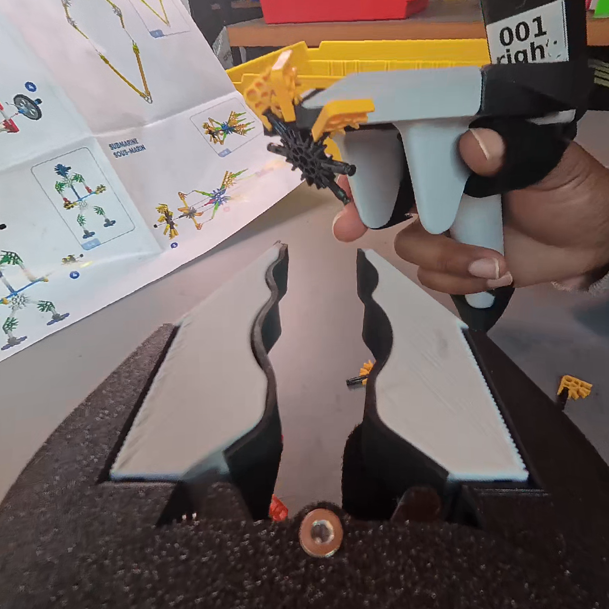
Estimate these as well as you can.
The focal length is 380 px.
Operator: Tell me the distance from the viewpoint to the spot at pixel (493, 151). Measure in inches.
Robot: The spot at pixel (493, 151) sits about 5.4 in away.
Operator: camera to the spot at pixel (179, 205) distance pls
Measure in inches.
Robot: The spot at pixel (179, 205) sits about 14.9 in away.
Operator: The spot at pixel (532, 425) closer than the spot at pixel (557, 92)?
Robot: yes
